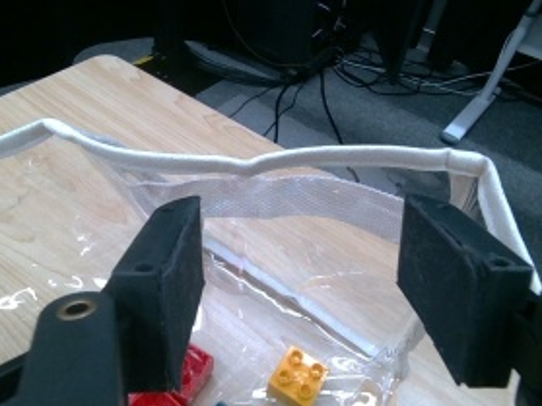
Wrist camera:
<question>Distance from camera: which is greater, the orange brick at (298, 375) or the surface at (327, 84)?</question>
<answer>The surface at (327, 84)</answer>
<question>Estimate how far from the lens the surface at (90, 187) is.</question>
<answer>Around 40.2 cm</answer>
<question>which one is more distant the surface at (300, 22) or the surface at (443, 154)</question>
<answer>The surface at (300, 22)</answer>
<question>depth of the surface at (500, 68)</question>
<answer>Around 162.3 cm</answer>
